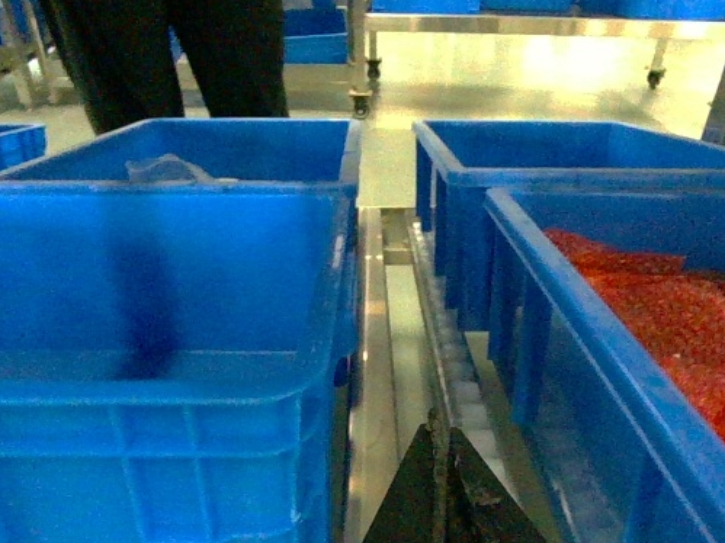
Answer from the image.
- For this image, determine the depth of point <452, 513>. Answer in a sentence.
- Point <452, 513> appears at a camera distance of 3 inches.
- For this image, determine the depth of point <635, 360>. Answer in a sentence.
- Point <635, 360> appears at a camera distance of 9 inches.
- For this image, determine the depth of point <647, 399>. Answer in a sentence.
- Point <647, 399> appears at a camera distance of 8 inches.
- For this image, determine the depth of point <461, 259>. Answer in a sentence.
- Point <461, 259> appears at a camera distance of 24 inches.
